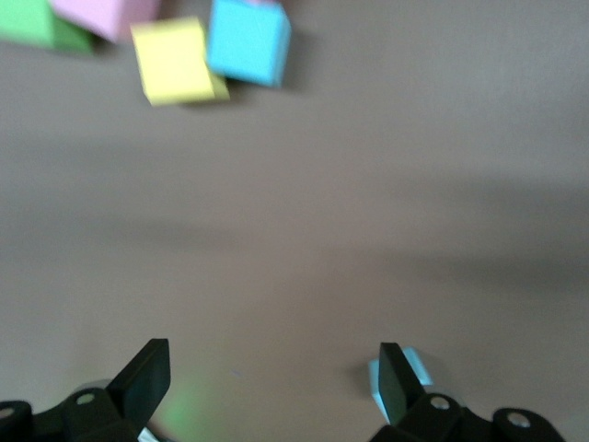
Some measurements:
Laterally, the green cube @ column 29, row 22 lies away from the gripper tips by 22.6 centimetres left.
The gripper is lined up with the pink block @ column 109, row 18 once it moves 15.3 centimetres left and 22.7 centimetres up.
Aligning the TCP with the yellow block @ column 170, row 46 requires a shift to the left.
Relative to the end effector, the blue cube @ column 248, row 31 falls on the left.
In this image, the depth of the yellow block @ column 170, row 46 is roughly 31.1 centimetres.
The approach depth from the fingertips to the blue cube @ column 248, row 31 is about 15.7 centimetres.
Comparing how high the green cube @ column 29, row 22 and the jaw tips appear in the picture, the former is higher.
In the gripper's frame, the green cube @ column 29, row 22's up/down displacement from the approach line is 22.7 centimetres up.
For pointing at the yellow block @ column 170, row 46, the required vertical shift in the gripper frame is up.
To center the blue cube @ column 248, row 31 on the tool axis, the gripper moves 3.1 centimetres left and 21.4 centimetres up.
